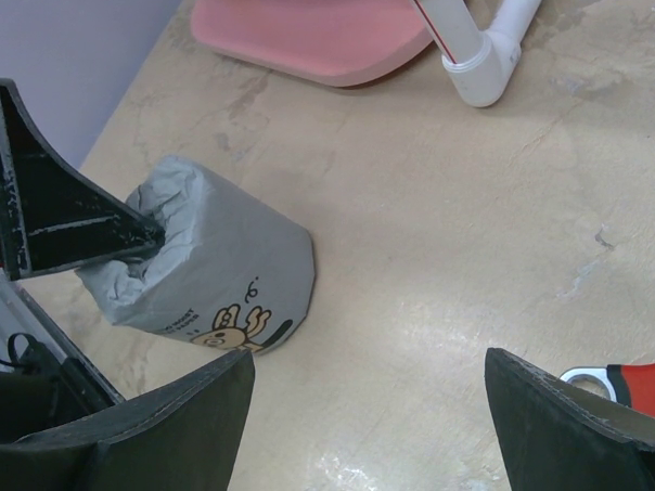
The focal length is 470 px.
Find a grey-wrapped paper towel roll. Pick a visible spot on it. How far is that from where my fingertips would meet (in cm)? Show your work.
Where the fingertips would meet: at (365, 353), depth ≈ 14.6 cm
Grey-wrapped paper towel roll: at (216, 295), depth ≈ 28.5 cm
Forward = object depth − fingertip depth = 28.5 − 14.6 = 13.9 cm
Right of the fingertips ≈ -9.3 cm
Down from the fingertips ≈ -0.1 cm
Distance = √(forward² + right² + down²) = √(13.9² + (-9.3)² + (-0.1)²) = 16.7 cm
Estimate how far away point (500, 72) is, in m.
0.312
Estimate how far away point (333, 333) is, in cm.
33.3
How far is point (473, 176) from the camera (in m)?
0.323
